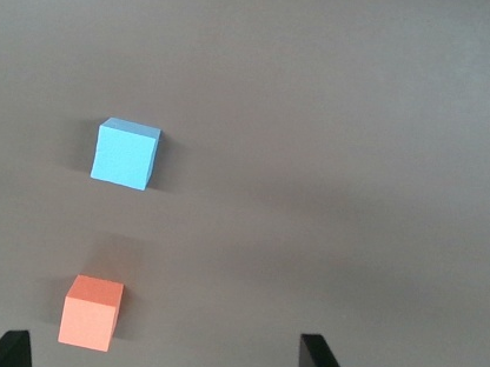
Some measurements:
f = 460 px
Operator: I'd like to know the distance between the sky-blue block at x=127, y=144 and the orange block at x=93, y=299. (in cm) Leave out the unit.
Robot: 19.8
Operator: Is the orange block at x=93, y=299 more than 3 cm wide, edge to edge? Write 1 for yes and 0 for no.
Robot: 1
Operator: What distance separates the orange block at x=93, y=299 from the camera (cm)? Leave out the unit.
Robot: 54.3
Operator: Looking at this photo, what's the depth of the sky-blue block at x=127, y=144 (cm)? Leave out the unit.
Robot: 47.8
